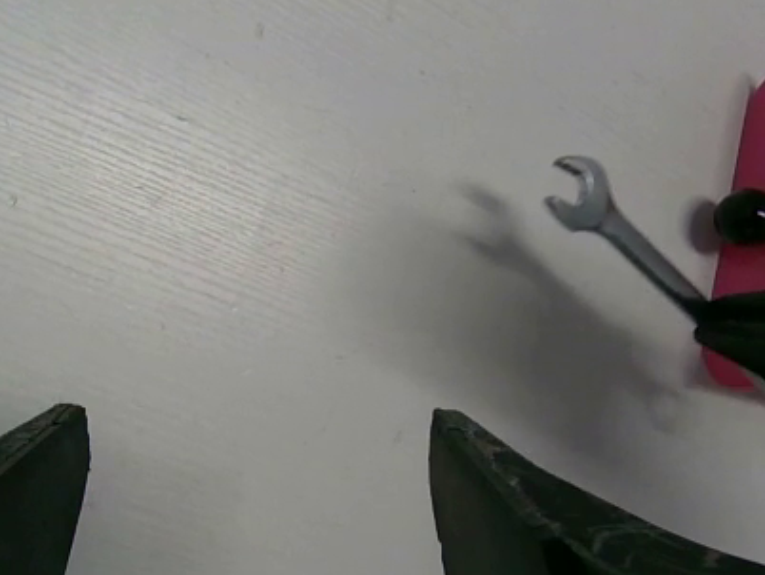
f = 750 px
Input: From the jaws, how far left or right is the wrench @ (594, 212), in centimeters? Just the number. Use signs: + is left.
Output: -13.0
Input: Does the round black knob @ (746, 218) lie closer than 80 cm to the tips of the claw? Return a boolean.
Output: true
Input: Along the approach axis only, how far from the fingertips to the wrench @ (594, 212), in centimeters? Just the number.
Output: 14.8
